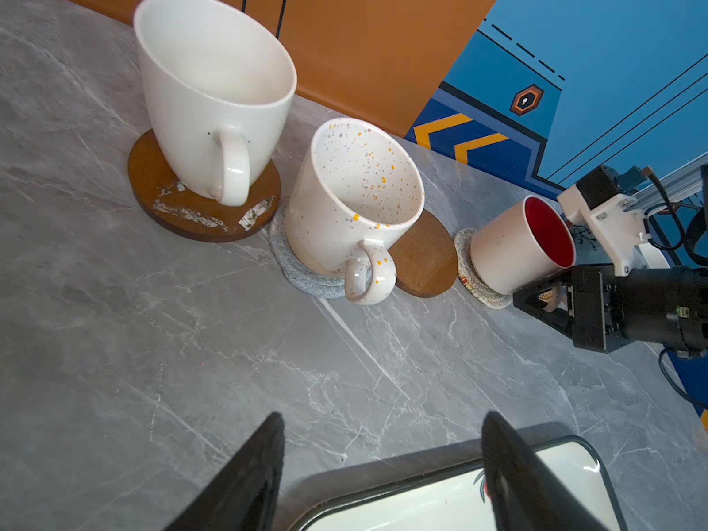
From the end effector fingertips to the grey woven coaster @ (491, 297) it is 30.3 cm.
The Euclidean distance from the gripper fingertips to the brown disc @ (423, 253) is 25.0 cm.
Straight-line range from the fingertips to the red-inside cup @ (550, 231): 33.6 cm.
